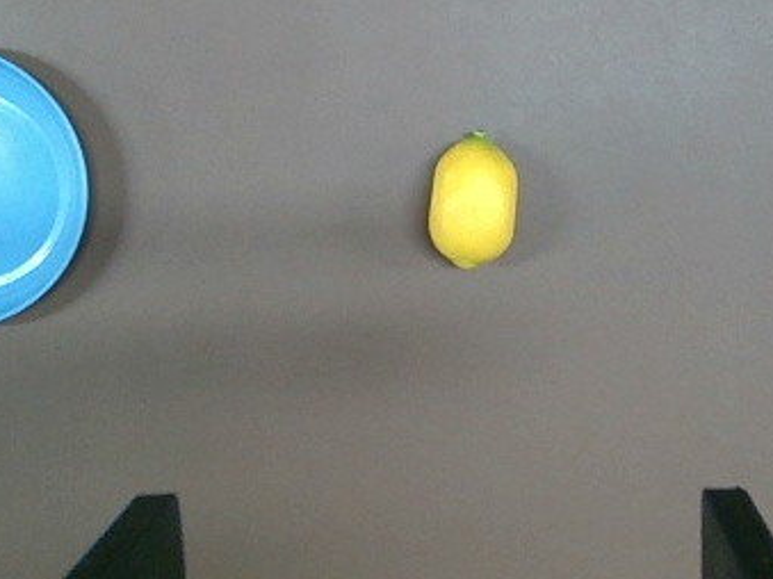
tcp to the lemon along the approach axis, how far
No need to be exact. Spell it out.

forty-two centimetres

